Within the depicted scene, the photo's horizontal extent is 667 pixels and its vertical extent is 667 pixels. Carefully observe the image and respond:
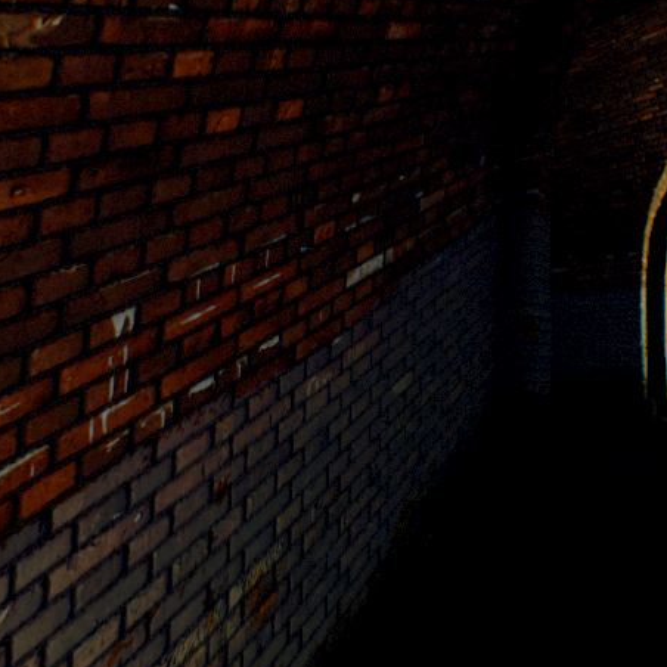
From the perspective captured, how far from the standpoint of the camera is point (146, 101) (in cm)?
130

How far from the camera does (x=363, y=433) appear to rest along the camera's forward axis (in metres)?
2.31

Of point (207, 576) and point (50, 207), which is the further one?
point (207, 576)

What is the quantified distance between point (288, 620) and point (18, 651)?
3.40ft

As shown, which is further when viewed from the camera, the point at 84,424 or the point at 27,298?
the point at 84,424

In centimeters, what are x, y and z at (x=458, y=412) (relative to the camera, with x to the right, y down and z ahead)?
(76, 49, 305)

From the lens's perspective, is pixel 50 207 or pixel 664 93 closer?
pixel 50 207

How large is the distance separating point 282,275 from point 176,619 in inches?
50.1

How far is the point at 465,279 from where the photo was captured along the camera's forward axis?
3.17 metres

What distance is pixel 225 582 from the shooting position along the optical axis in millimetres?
1661

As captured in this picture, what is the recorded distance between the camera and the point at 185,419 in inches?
60.6

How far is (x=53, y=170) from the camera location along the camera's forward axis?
114 centimetres

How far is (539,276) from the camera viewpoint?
3565 mm

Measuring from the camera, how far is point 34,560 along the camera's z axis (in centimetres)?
118

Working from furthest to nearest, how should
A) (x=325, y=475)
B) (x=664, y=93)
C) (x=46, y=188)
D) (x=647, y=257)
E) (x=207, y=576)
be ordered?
(x=647, y=257) → (x=664, y=93) → (x=325, y=475) → (x=207, y=576) → (x=46, y=188)

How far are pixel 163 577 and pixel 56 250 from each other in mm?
1069

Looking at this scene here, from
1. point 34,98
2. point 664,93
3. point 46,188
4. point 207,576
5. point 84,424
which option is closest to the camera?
point 34,98

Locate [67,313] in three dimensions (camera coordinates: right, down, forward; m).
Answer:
(-0.73, -0.05, 1.22)

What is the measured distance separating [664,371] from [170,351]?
25.5 feet

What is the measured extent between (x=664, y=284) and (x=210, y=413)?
25.5ft

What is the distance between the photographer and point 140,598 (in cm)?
141

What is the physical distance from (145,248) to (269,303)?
0.56 meters

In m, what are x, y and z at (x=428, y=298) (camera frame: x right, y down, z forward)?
(0.53, -0.20, 2.80)
